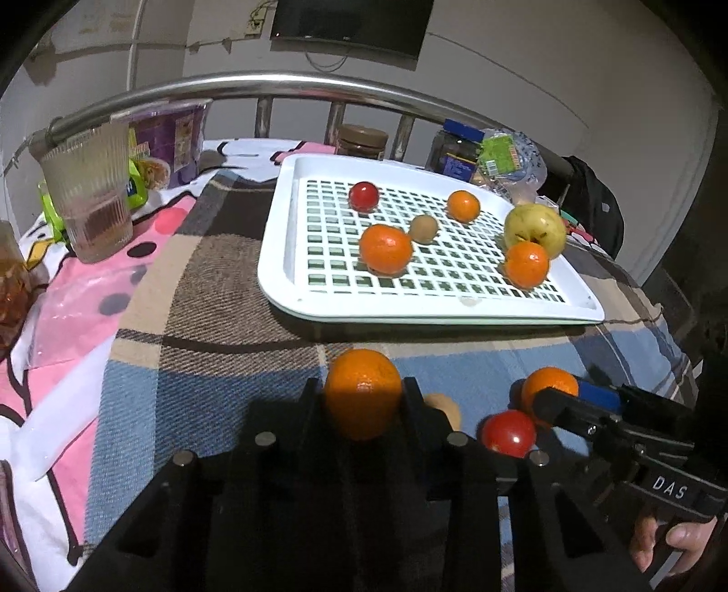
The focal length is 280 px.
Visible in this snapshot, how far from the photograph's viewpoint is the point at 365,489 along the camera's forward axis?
0.355ft

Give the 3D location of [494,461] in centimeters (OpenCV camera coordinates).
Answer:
(4.0, 4.4, 6.8)

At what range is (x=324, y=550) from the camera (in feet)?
0.278

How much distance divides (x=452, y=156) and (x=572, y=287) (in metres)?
0.235

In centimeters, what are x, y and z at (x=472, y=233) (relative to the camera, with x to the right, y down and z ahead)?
(12.7, -8.9, 28.6)

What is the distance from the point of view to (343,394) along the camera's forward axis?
10.3cm

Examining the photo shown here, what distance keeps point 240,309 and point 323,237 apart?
0.293 feet

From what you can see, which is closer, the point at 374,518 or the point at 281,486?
the point at 281,486

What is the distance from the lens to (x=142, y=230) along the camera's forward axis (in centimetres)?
19.7

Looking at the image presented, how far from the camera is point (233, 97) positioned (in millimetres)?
367

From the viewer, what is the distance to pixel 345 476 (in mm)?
111

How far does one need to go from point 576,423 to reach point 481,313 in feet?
0.273

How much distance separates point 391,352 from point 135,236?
0.816 ft

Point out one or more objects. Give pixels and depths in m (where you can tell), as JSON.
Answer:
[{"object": "red tomato", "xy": [508, 433], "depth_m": 0.115}, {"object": "ribbed glass", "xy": [89, 201]}, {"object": "steel rail", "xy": [255, 84], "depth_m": 0.355}, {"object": "orange", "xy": [363, 410], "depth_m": 0.102}]

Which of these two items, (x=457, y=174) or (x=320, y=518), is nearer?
(x=320, y=518)

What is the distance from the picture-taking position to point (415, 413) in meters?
0.091

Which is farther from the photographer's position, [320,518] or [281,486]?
[320,518]

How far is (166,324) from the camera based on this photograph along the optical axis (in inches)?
5.18
